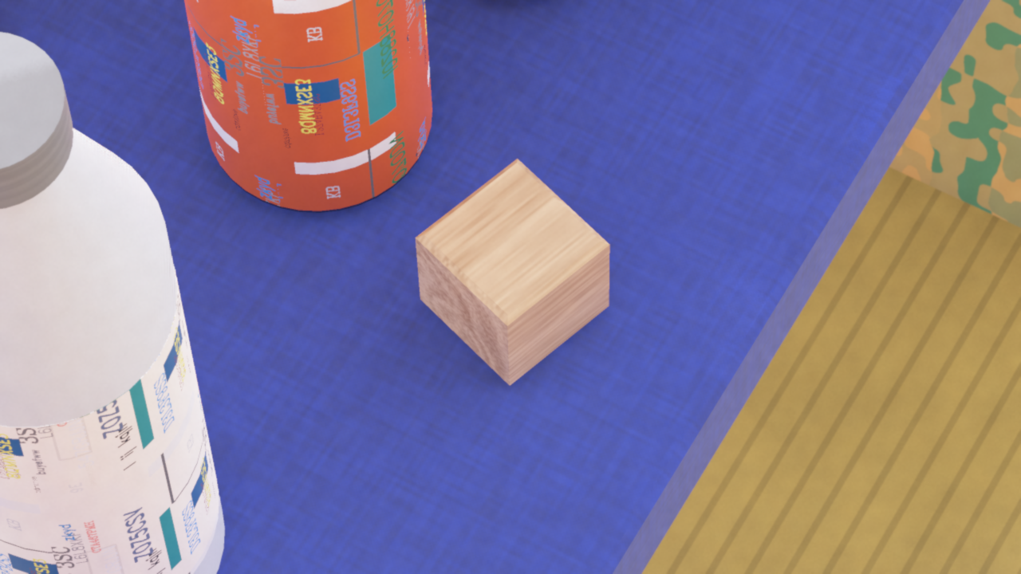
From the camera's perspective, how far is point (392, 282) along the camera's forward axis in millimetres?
827

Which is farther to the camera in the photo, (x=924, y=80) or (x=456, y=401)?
(x=924, y=80)

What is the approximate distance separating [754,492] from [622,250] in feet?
2.968

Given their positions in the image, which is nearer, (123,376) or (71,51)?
(123,376)

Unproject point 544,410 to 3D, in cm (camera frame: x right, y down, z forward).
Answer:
(0.8, 2.8, 81.0)

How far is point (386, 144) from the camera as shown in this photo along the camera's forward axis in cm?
81.8

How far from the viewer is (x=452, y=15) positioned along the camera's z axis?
2.833ft

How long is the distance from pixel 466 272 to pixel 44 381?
14.3 cm

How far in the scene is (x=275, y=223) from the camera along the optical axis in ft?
2.741

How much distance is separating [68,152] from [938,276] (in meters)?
1.169

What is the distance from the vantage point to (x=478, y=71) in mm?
855

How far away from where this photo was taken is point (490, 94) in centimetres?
85.2

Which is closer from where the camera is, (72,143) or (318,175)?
(72,143)

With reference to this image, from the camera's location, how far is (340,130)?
0.803m

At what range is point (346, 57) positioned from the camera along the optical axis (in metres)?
0.779

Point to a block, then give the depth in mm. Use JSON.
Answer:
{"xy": [513, 271], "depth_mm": 793}

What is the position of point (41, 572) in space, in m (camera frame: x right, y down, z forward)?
(-0.097, 0.059, 0.747)

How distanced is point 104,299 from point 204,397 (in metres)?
0.144
